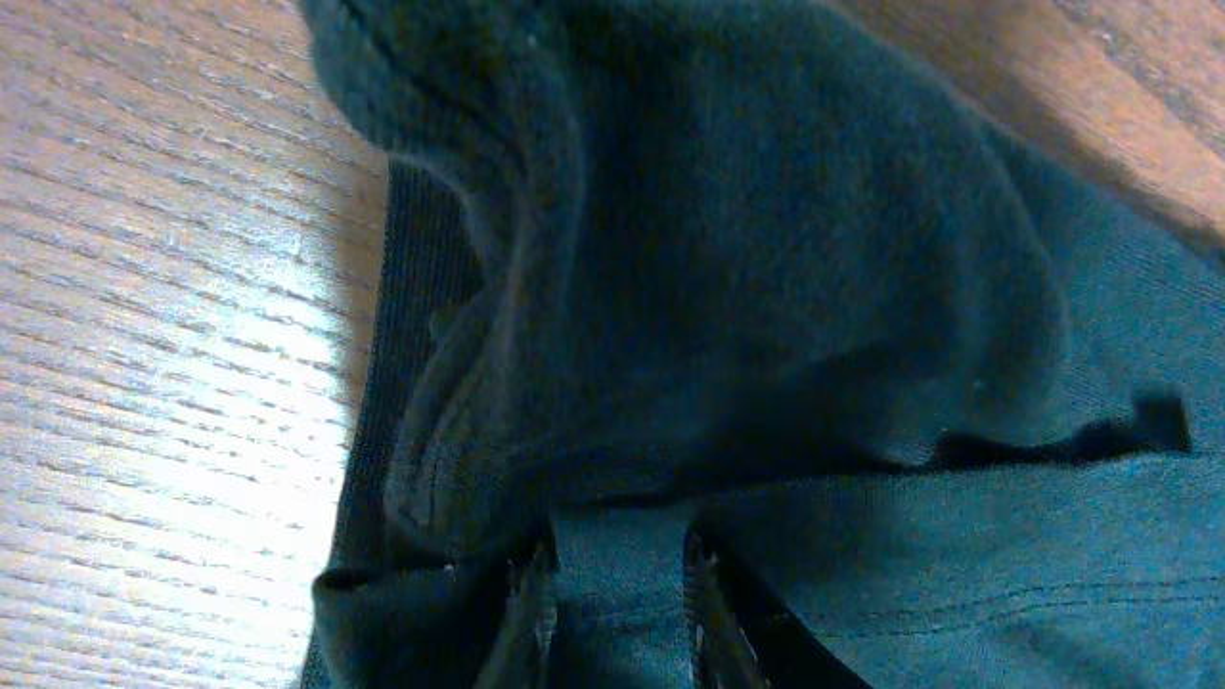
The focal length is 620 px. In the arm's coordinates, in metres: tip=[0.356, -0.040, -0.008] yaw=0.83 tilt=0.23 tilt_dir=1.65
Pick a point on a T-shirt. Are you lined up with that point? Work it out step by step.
T-shirt: at (818, 333)
Spot straight below the gripper: (608, 553)
Error right in the picture ≈ 0.031 m
Error up in the picture ≈ 0.035 m
Picture right, in the arm's axes = (cos(yaw), sin(yaw)) = (cos(0.83), sin(0.83)) = (0.675, 0.738)
Picture up, in the arm's axes = (-sin(yaw), cos(yaw)) = (-0.738, 0.675)
Move = error right * picture right + error up * picture up = 0.031 * (0.675, 0.738) + 0.035 * (-0.738, 0.675) = (-0.005, 0.047) m
Target = tip + move = (0.356, -0.040) + (-0.005, 0.047) = (0.351, 0.007) m
Distance to move = sqrt((-0.005)^2 + 0.047^2) = 0.047 m
Lined up (within 0.02 m)? 0.047 >= 0.02, so no
